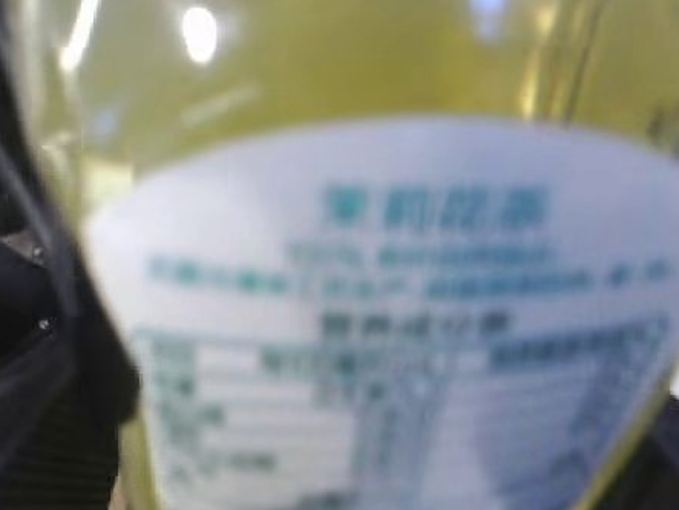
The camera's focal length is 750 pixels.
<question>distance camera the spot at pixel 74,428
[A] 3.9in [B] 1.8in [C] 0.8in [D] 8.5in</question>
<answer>A</answer>
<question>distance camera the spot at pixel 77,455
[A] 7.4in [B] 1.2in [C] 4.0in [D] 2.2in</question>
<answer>C</answer>
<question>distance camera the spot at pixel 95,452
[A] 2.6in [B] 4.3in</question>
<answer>B</answer>
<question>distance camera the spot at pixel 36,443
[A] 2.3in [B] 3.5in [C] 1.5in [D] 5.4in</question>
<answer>B</answer>
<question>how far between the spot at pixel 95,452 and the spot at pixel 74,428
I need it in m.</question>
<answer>0.011m.</answer>
